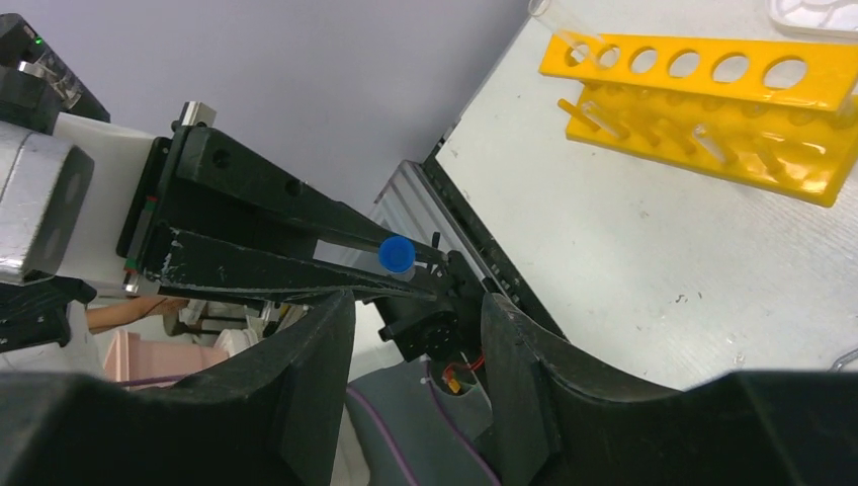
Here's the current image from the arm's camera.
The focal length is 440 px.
Input: To reach the yellow holed rack located at (758, 136), does the blue-capped vial need to go left or right, judging by the image?
Output: right
Input: If the blue-capped vial is the reference, is the yellow holed rack located at (758, 136) closer to the camera or farther away?
Output: farther
Input: To get the blue-capped vial to the yellow holed rack located at (758, 136), which way does it have to go in the frame: down or up?
Output: up
